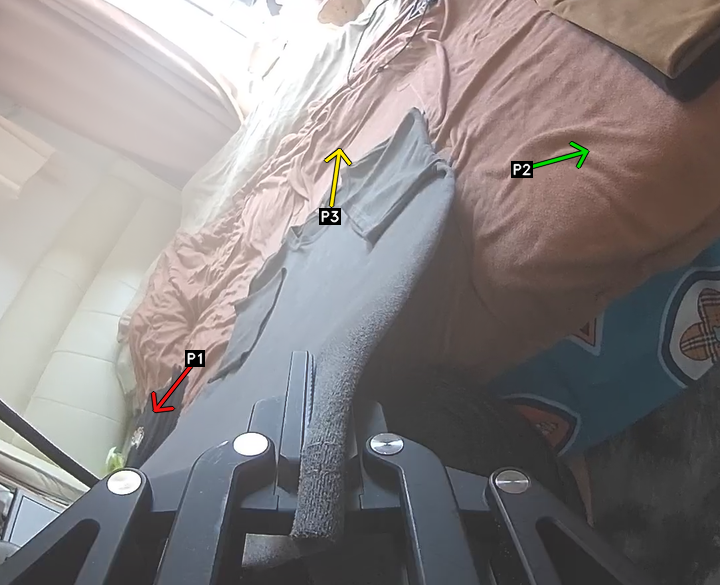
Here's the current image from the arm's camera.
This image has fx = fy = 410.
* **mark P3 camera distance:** 94.4 cm.
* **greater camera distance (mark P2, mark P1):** Mark P1.
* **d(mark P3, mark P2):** 72.3 cm.
